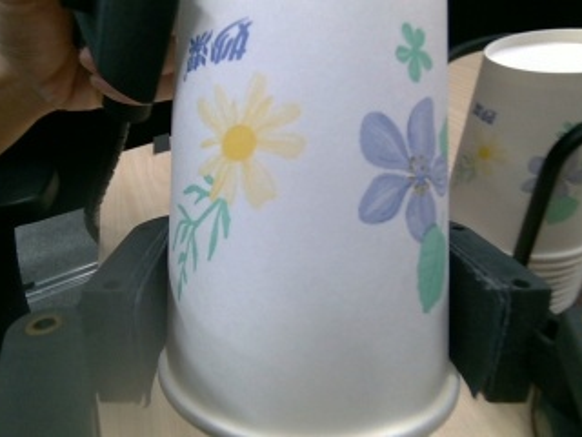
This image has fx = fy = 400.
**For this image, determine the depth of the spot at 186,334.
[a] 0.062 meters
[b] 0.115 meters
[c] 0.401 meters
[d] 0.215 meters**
a

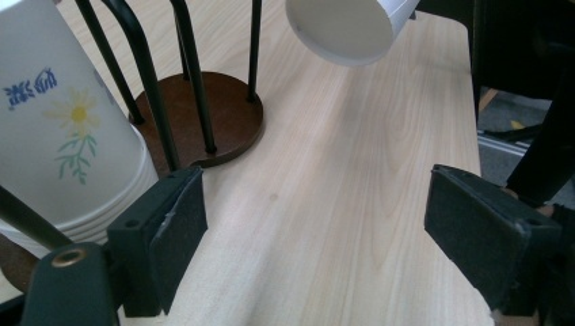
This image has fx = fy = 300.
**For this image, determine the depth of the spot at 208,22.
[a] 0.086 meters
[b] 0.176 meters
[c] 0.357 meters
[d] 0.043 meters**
c

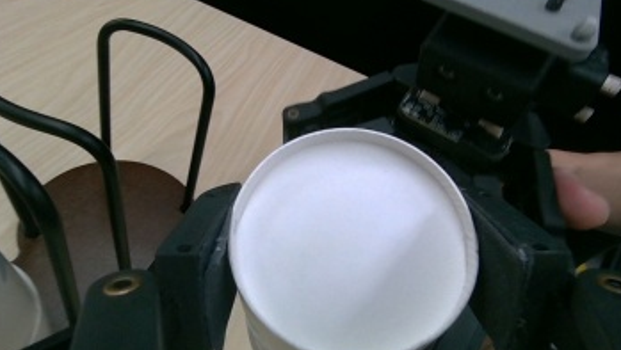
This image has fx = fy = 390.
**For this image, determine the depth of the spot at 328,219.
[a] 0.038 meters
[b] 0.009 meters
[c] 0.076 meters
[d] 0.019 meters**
c

